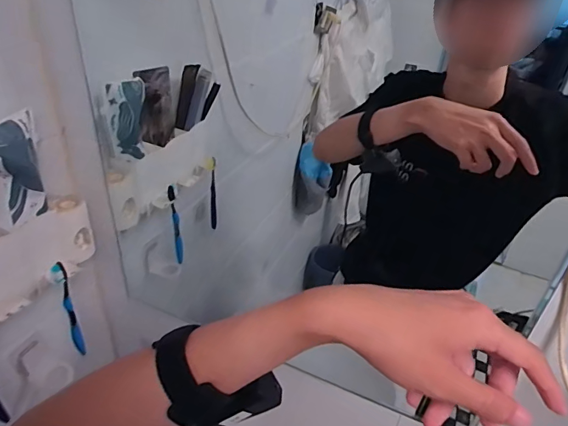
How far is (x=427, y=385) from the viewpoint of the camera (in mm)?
243

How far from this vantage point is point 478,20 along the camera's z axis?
78.4 centimetres

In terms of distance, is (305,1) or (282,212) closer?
(305,1)

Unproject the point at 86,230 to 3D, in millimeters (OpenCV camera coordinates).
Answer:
(-316, 29, 676)

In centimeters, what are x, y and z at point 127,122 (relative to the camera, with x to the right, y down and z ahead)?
(-26.3, -15.2, 70.5)

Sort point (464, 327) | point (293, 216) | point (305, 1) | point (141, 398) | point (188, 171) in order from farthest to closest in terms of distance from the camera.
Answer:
point (293, 216) > point (305, 1) > point (188, 171) > point (141, 398) > point (464, 327)

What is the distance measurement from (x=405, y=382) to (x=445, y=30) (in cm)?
78.3

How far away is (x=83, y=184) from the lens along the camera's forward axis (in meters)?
0.704

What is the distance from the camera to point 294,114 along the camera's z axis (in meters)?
1.543

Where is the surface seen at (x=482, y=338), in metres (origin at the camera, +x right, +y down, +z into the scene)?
(0.116, 0.074, 0.245)

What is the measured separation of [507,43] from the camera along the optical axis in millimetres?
774

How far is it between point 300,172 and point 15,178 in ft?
4.355

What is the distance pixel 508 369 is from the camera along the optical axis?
10.89 inches

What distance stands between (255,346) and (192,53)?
0.748 metres

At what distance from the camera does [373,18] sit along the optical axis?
1956mm

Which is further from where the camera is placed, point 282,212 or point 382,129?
point 282,212

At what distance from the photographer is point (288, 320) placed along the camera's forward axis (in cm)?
25.3

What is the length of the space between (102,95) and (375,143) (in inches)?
16.91

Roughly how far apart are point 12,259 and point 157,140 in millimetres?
335

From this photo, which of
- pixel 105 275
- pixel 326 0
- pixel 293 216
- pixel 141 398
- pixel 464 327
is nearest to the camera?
pixel 464 327

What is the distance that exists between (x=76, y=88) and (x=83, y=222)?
20.6cm

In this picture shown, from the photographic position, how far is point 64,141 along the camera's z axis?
63.3cm
